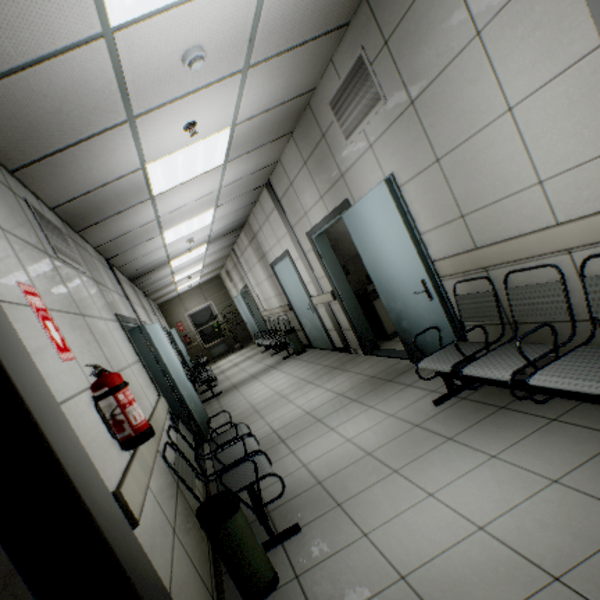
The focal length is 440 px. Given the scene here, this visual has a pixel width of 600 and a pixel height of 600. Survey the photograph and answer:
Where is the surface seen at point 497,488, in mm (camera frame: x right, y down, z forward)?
(1160, 1123, 2613)

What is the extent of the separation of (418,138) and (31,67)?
2.81 metres

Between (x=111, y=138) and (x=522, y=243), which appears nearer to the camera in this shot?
(x=522, y=243)

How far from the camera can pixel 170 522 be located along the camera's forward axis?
2416mm

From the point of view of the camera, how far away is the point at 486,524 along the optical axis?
2352 millimetres

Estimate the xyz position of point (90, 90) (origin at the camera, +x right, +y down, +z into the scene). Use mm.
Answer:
(-1351, -1319, 2929)

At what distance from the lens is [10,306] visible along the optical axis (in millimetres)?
1823

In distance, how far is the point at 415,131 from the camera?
12.8 feet

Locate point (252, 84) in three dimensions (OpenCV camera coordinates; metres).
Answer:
(-0.44, -1.84, 4.09)

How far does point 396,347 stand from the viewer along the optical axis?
6879 mm

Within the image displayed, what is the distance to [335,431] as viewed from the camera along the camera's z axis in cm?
465

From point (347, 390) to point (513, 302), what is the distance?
9.16 ft

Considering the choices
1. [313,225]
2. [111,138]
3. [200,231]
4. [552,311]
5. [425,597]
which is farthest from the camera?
[200,231]

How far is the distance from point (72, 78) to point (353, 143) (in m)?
2.85

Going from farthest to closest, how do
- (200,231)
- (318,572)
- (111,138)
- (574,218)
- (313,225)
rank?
(200,231) > (313,225) > (111,138) > (574,218) > (318,572)

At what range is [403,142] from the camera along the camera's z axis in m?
4.12

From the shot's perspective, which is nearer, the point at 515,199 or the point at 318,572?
the point at 318,572

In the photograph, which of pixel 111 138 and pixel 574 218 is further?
pixel 111 138

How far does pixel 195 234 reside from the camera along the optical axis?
8.77 metres

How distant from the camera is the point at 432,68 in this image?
3466 mm

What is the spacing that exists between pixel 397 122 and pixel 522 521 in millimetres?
3192

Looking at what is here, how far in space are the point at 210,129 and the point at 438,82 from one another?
2.13 metres

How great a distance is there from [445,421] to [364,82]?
9.91 feet
